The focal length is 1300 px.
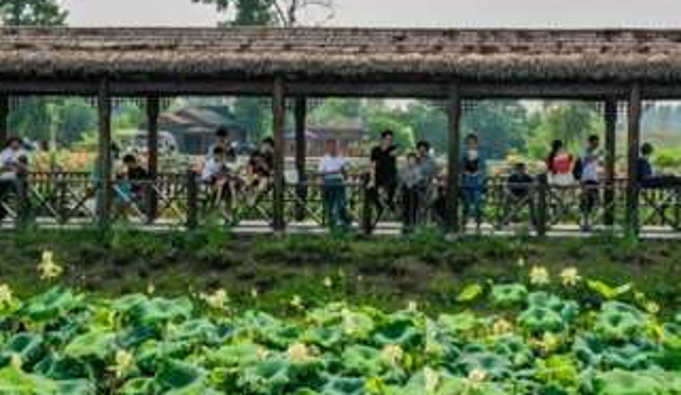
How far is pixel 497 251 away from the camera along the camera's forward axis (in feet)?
43.7

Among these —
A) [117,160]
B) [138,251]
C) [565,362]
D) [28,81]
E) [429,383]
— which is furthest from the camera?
[117,160]

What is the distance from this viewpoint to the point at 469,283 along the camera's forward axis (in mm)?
12523

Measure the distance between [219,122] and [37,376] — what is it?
46.5 meters

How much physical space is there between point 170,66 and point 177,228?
6.12 feet

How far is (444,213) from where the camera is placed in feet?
49.2

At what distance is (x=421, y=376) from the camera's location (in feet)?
20.3

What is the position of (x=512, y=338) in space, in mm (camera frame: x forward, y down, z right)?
(7337, 803, 979)

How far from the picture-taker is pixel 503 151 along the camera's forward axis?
2559 inches

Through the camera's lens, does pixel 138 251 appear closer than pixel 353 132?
Yes

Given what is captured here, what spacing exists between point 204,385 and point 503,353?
6.06 ft

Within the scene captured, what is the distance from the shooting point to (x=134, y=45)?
15.7m

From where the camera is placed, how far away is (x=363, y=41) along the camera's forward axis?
52.3ft

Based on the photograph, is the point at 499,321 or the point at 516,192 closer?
the point at 499,321

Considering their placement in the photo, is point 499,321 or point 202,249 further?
point 202,249

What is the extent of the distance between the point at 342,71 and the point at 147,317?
739 cm

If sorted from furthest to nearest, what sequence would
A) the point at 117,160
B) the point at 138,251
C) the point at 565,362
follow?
the point at 117,160, the point at 138,251, the point at 565,362

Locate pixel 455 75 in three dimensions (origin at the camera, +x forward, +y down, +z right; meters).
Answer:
(14.66, -1.38, 1.30)

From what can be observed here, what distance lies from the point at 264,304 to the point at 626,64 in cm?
525

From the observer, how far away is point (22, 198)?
14.9m

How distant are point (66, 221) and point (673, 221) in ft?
22.9

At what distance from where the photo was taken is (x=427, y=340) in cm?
715

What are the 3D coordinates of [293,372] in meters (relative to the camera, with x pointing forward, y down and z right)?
(6.32, 0.85, -0.23)
